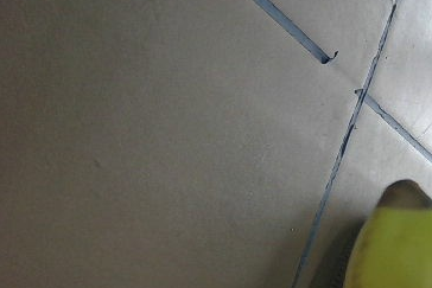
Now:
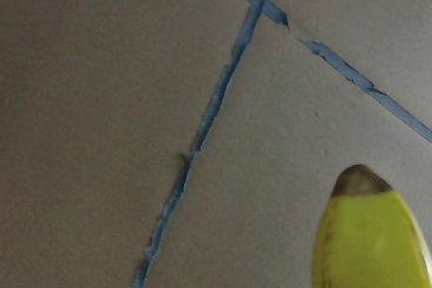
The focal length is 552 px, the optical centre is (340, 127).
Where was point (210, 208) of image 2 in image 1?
[5, 63]
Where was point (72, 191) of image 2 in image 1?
out of view
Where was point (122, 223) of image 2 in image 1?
out of view
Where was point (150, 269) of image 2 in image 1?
out of view
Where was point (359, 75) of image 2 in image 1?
out of view
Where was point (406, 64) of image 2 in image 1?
out of view
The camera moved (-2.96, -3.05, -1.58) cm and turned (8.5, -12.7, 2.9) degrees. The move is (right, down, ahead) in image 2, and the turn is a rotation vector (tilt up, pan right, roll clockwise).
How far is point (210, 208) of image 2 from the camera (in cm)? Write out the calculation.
Match in image 1: (5, 63)
Lens distortion: small
Corrected for the turn = (5, 63) rotated by (-8.5, 12.7, -2.9) degrees = (155, 160)
Disparity in x = 155 - 210 = -55 px
Pixels from centre = 155 - 340 = -185 px
Depth = (focal length × move right - pixels from centre × move ahead) / disparity = (552 × (-2.96) - (-185) × (-1.58)) / (-55) = (-1633.92 - 292.3) / (-55) = -1926.22 / (-55) = 35.0 cm
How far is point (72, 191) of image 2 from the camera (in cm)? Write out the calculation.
Match in image 1: out of view, so can't triangulate
Estimated depth ≈ 28.3 cm
